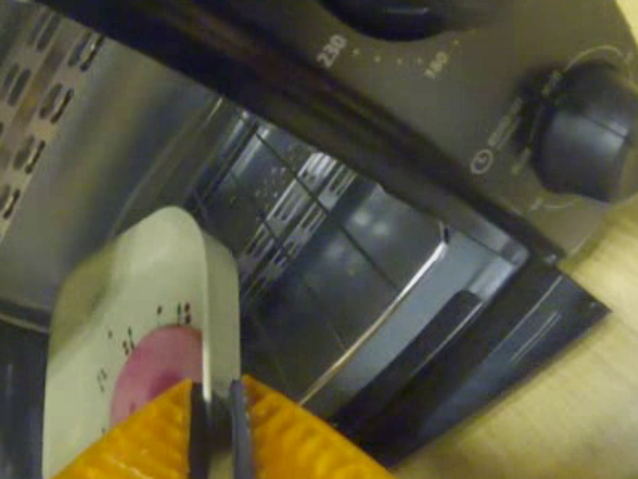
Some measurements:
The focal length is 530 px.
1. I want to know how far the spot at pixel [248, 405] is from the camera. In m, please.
0.125 m.
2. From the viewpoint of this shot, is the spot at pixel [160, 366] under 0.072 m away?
No.
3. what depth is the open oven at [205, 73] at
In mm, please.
78 mm.
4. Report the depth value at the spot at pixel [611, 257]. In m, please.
0.168 m.
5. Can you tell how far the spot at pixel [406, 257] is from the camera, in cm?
18.4 cm.
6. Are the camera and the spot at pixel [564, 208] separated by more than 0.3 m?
No.
